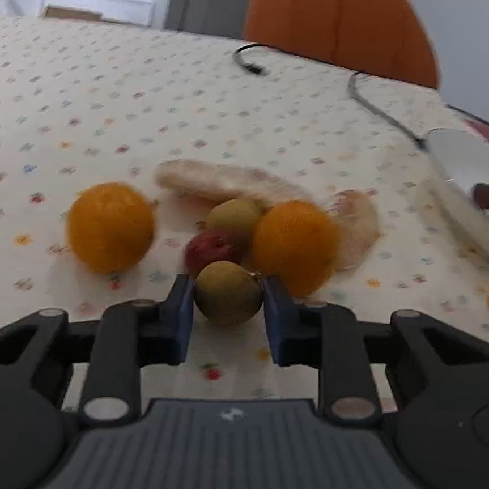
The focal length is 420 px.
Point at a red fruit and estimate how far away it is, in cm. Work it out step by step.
Pixel: (213, 250)
Edges: (183, 260), (233, 242)
Size in the image = √((233 − 183)² + (260 − 242)²) = 53 px
Physical size ≈ 2.4 cm
Depth = focal length × physical size / size in the image = 420 × 2.4 / 53 = 19.0 cm
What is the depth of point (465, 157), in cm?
36.2
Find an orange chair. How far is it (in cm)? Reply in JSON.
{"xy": [340, 17], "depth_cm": 72.9}
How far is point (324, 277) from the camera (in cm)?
18.4
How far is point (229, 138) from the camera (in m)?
0.31
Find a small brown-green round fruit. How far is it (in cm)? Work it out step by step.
Pixel: (228, 293)
Edges: (197, 275), (255, 314)
Size in the image = √((255 − 197)² + (314 − 275)²) = 70 px
Physical size ≈ 2.5 cm
Depth = focal length × physical size / size in the image = 420 × 2.5 / 70 = 15.0 cm
